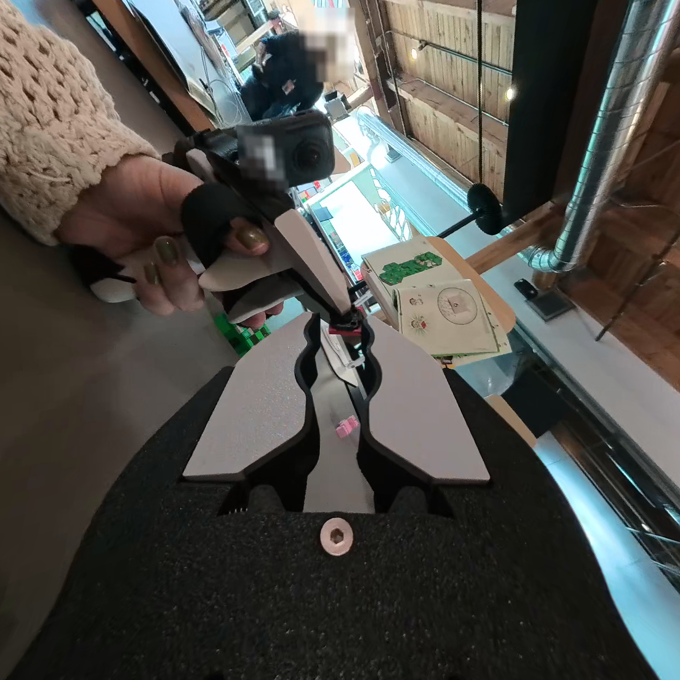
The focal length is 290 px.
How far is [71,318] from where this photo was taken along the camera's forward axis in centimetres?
14.9

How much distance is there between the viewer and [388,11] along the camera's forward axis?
4.55 metres

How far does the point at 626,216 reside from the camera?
262.5 cm

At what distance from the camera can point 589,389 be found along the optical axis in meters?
3.24

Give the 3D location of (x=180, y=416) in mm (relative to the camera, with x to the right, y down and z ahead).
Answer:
(-42, 20, 76)

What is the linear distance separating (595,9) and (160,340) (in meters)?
3.02

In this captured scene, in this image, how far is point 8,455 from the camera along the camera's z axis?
0.10 meters

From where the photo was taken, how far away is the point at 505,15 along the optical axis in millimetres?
2613

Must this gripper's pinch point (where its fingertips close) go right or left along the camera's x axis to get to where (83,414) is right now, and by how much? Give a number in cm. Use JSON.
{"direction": "left", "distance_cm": 11.8}

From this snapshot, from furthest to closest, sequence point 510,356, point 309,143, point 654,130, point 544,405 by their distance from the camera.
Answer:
point 510,356 > point 654,130 > point 544,405 > point 309,143

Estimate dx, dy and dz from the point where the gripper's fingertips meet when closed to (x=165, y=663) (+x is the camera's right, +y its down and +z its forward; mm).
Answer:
(-23, 52, -106)

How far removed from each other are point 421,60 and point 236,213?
6.43m

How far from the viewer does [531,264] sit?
3282 millimetres

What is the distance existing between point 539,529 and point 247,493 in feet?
0.19

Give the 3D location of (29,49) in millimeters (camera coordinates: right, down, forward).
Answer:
(-135, -127, 124)

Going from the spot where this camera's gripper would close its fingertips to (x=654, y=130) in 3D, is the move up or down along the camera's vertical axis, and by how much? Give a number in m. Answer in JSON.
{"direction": "up", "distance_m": 1.670}

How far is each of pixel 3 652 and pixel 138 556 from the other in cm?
8.5

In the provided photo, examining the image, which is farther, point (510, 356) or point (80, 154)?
point (510, 356)

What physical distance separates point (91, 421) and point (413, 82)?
6778mm

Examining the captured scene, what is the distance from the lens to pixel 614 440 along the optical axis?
306.6 cm

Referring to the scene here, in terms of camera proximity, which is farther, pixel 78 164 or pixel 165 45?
pixel 165 45

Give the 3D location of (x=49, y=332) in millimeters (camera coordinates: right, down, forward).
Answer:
(-138, -4, 136)

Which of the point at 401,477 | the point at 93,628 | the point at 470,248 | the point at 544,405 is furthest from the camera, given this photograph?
the point at 470,248

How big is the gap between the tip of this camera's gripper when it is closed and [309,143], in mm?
148

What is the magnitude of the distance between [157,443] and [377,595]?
5.8 centimetres

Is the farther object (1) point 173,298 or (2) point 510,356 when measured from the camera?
(2) point 510,356

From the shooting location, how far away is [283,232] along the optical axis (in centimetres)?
13.4
